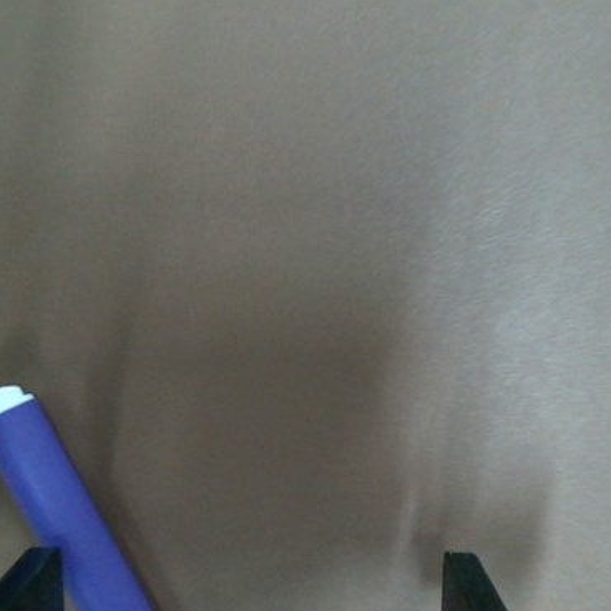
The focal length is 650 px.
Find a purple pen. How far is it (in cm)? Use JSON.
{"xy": [37, 472], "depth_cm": 15.4}
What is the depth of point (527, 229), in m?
0.149
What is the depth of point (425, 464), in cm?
15.4
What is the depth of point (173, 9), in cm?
15.4
